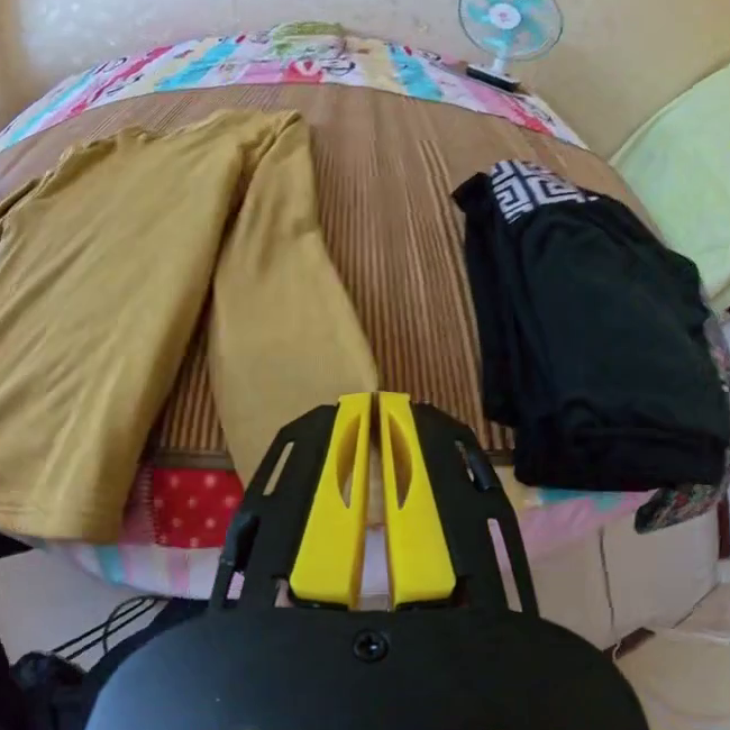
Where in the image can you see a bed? (398, 246)
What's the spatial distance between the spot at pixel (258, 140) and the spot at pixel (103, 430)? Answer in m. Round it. 0.44m
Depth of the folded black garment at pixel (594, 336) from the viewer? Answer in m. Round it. 0.20m
